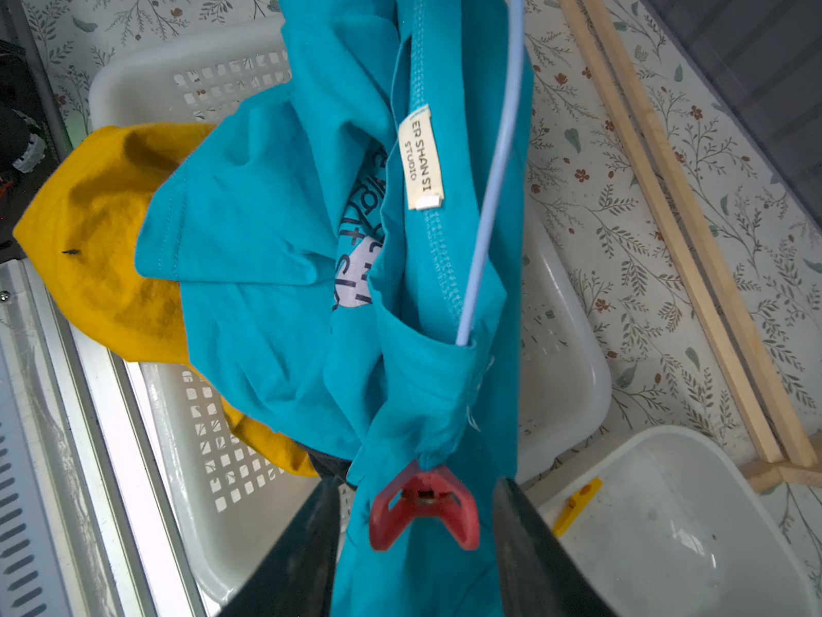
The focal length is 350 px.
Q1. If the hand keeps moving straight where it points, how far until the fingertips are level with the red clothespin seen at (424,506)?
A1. approx. 0.007 m

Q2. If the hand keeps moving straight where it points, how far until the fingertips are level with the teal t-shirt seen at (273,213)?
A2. approx. 0.101 m

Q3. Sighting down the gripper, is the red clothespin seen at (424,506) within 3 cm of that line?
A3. yes

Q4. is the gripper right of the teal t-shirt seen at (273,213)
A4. yes

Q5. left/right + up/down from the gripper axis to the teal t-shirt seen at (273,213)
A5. 0.071 m to the left, 0.050 m up

